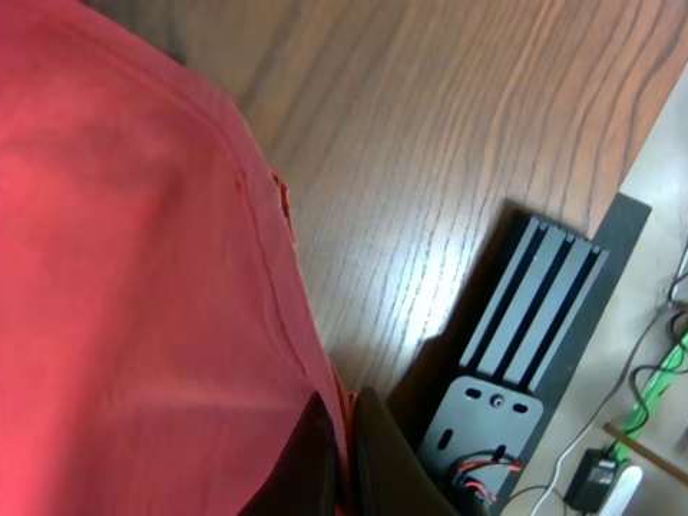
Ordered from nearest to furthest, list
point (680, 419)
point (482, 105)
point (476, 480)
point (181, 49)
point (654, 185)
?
1. point (181, 49)
2. point (482, 105)
3. point (476, 480)
4. point (654, 185)
5. point (680, 419)

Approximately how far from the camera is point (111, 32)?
226 mm

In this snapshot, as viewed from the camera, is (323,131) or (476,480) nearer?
(323,131)

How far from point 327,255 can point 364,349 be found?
67 millimetres

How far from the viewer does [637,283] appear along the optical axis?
133.6cm

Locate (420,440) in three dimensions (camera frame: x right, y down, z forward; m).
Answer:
(0.048, 0.115, 0.291)

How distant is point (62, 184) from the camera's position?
243mm

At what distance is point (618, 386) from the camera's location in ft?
4.68

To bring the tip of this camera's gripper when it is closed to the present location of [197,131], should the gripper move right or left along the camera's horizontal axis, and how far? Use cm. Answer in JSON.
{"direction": "left", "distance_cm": 7.9}

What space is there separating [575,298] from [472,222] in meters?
0.08

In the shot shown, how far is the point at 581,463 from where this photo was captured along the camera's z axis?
1.48 meters

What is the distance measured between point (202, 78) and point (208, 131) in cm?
2.8

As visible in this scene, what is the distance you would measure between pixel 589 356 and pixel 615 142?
1282 mm

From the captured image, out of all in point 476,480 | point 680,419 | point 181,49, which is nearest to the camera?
point 181,49

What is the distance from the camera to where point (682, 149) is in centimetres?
124.1

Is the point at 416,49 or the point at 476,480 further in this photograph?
the point at 476,480

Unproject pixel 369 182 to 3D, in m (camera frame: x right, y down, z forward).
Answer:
(0.014, -0.044, 0.269)

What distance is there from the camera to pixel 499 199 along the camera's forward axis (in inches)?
11.18

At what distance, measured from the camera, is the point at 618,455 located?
1.47 m

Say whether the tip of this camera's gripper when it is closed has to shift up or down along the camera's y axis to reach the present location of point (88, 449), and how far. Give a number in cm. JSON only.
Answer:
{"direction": "down", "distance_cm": 8.1}

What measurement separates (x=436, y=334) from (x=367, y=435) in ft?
0.77

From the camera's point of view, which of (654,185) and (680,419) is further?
(680,419)

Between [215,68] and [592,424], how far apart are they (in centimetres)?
160.1

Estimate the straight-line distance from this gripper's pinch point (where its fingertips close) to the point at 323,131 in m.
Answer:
0.19

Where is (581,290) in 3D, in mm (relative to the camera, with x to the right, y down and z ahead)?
(146, 20, 286)

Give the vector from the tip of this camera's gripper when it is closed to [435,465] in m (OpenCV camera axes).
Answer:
(0.058, 0.096, 0.197)

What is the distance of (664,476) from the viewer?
153.1cm
